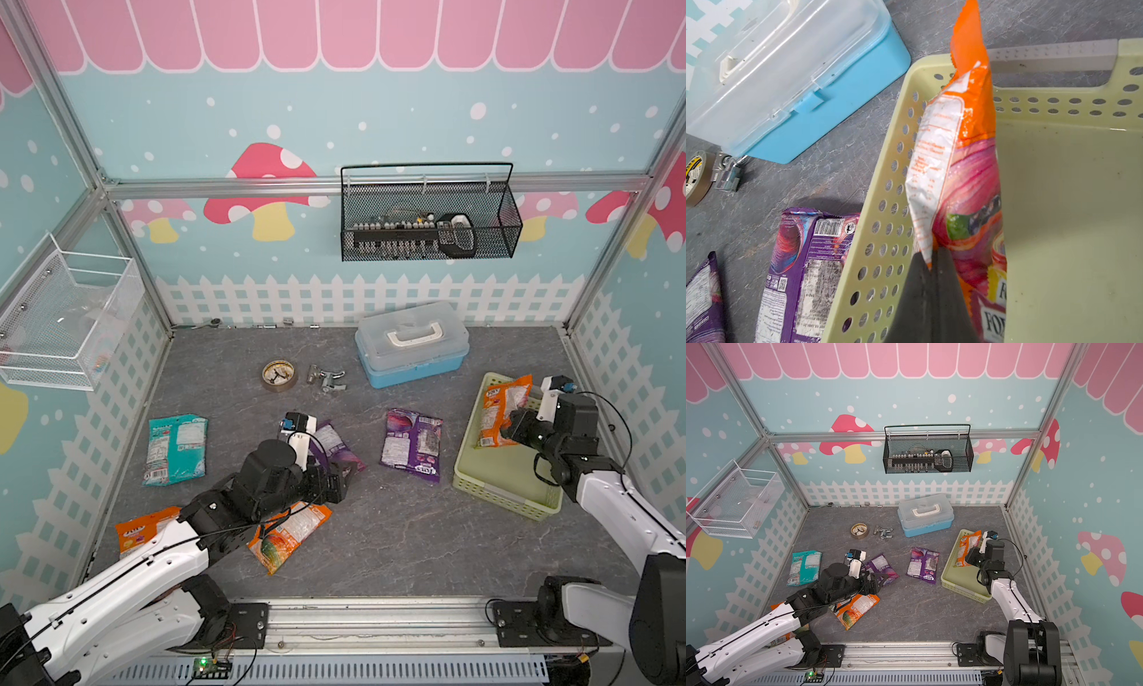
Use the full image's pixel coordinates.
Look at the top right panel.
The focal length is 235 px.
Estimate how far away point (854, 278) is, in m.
0.161
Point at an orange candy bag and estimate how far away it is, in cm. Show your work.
Pixel: (963, 151)
Endpoints: (905, 180), (999, 173)
Size in the image = √((999 - 905)² + (180 - 173)²) = 94 px
Real size ≈ 3.8 cm
Depth = focal length × real size / size in the image = 235 × 3.8 / 94 = 9.5 cm
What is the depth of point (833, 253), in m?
0.244
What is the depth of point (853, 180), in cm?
29.7
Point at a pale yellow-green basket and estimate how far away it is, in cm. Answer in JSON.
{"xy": [1109, 187], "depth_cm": 17.6}
